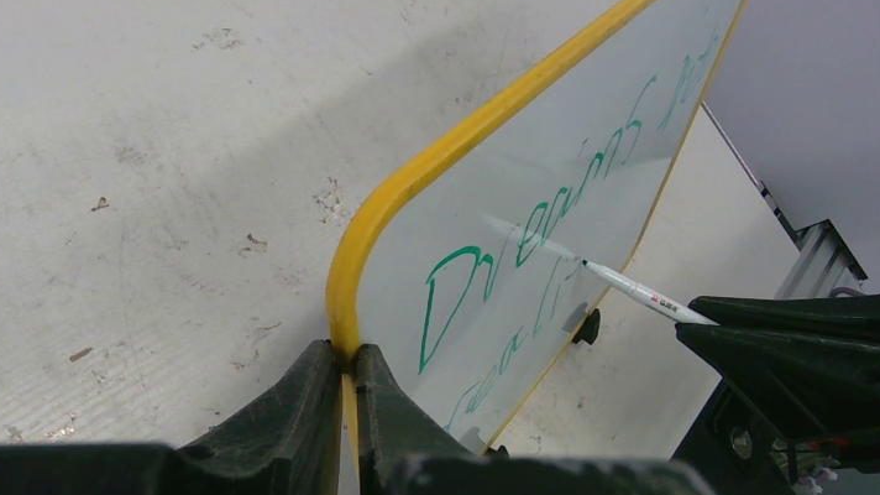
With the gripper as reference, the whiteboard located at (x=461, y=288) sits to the right.
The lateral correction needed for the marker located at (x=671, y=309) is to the right.
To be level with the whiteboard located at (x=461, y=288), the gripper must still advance 3.6cm.
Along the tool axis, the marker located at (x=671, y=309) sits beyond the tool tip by 10.1cm.
